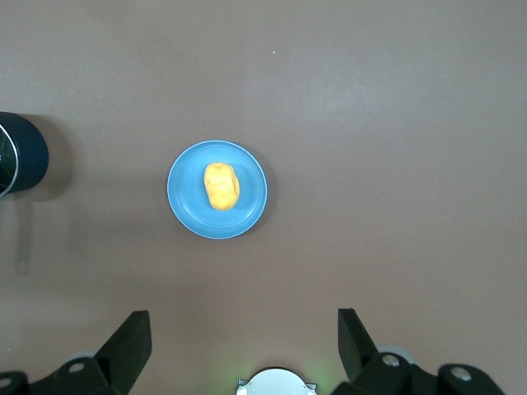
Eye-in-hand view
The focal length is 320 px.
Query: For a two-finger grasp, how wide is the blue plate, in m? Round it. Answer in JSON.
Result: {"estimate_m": 0.20}
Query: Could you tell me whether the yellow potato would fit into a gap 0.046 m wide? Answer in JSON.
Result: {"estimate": false}
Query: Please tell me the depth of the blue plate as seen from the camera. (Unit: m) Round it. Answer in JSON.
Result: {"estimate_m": 0.65}
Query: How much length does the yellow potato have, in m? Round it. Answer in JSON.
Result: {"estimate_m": 0.09}
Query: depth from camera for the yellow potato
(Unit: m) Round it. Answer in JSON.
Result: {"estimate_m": 0.59}
